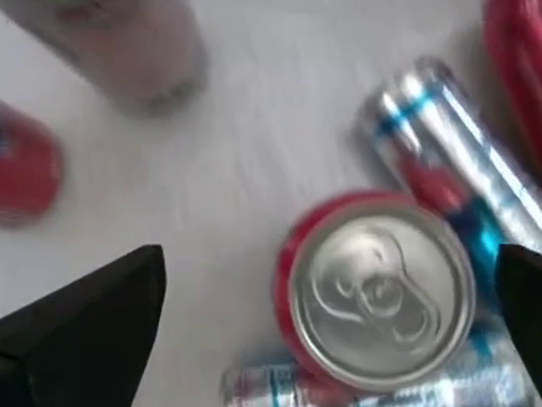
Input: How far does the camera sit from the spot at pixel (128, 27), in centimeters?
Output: Around 17.7 centimeters.
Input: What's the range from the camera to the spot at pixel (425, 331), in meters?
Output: Roughly 0.138 meters from the viewpoint.
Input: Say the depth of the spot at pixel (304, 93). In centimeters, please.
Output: 27.5 centimeters.
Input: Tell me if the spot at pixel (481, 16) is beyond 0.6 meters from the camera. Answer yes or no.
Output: no
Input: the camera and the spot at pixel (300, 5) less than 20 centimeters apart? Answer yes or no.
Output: no
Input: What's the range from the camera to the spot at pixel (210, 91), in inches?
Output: Maybe 10.9 inches.
